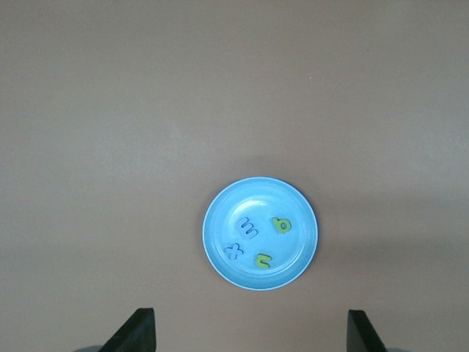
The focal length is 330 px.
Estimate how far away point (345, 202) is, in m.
0.587
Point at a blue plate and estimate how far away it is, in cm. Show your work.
Pixel: (260, 226)
Edges: (202, 233), (317, 233)
Apparent size = 317 - 202 = 115 px
True size ≈ 19.9 cm
Depth = focal length × true size / apparent size = 330 × 19.9 / 115 = 57.1 cm
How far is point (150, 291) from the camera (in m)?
0.601
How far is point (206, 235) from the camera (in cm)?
57.0
